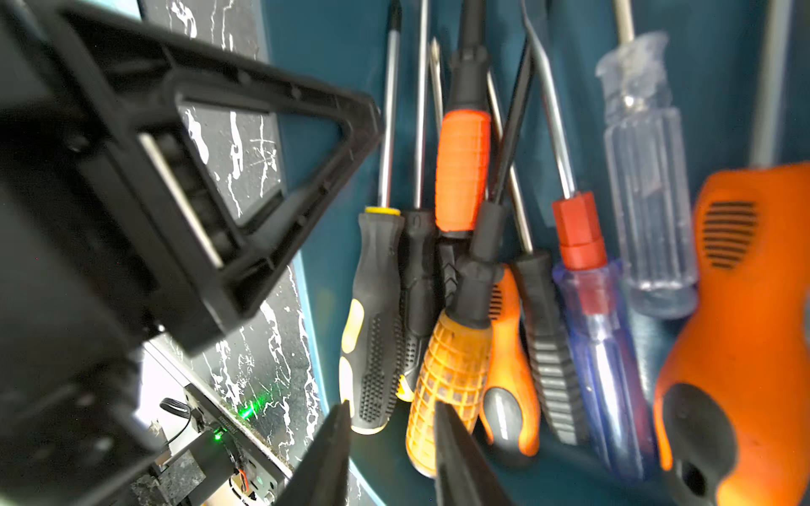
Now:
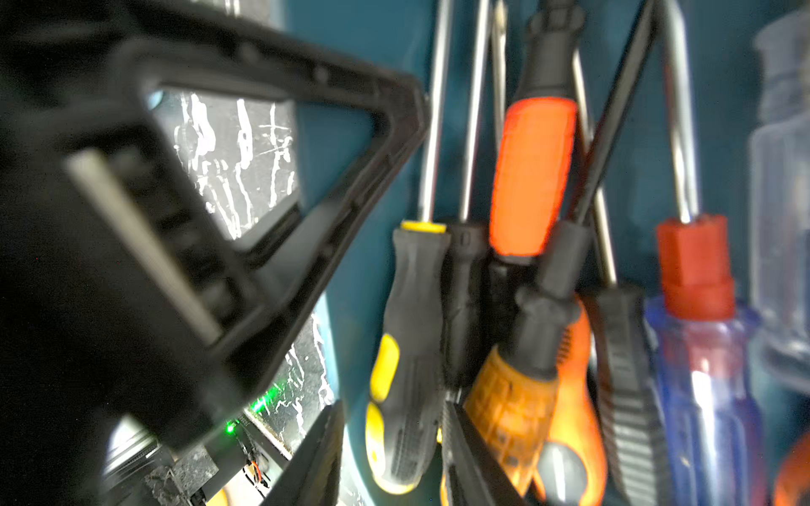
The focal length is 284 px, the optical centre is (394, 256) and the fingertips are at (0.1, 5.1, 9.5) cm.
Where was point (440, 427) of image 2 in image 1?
[400, 377]
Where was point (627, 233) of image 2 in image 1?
[538, 214]
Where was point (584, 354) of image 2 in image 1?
[514, 312]
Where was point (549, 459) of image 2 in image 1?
[492, 403]
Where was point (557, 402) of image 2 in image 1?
[493, 349]
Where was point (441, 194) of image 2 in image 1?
[396, 186]
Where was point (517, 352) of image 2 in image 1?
[457, 308]
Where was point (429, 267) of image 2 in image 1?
[386, 242]
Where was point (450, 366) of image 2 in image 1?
[410, 329]
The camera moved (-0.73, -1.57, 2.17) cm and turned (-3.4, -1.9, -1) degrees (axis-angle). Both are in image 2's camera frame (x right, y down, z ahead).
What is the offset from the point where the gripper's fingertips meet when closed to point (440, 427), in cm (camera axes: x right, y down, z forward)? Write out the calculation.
Same point in image 1: (400, 377)
Lens distortion: small
With the camera's turn undone = (400, 377) rotated by (3.4, 1.9, 1) degrees = (407, 358)
Shift in y = 358 - 427 = -69 px
Pixels from centre = 358 - 256 = 102 px
Depth = (focal length × move down - pixels from centre × move ahead) / shift = (284 × (-1.57) - 102 × 2.17) / (-69) = (-445.88 - 221.34) / (-69) = -667.22 / (-69) = 9.7 cm
Right of the camera ≈ 1.6 cm
Down from the camera ≈ 5.4 cm
From the fingertips = (right, down, depth) - fingertips = (1.6, 5.4, 9.7) - (0.1, 5.1, 9.5) = (1.5, 0.3, 0.2) cm
Between the fingers? yes
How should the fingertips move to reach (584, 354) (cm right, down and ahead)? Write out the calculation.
Same point in image 1: (514, 312)
Lens distortion: small
With the camera's turn undone = (514, 312) rotated by (3.4, 1.9, 1) degrees = (523, 298)
Shift in x = 523 - 584 = -61 px
Pixels from centre = 523 - 394 = 129 px
Depth = (focal length × move right - pixels from centre × move ahead) / shift = (284 × (-0.73) - 129 × 2.17) / (-61) = (-207.32 - 279.93) / (-61) = -487.25 / (-61) = 8.0 cm
Right of the camera ≈ 5.4 cm
Down from the camera ≈ 2.6 cm
From the fingertips = (right, down, depth) - fingertips = (5.4, 2.6, 8.0) - (0.1, 5.1, 9.5) = (5.3, -2.5, -1.5) cm
Between the fingers? no
